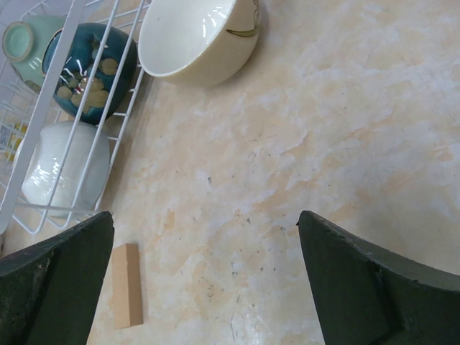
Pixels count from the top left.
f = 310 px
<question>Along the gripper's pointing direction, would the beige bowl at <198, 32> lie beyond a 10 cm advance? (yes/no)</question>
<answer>Yes</answer>
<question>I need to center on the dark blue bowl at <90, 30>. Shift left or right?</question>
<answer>left</answer>
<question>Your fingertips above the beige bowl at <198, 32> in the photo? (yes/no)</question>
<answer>No</answer>
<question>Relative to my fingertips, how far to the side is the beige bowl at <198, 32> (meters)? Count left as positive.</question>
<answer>0.012</answer>
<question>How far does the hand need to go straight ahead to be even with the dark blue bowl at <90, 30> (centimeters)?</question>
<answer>25.7</answer>
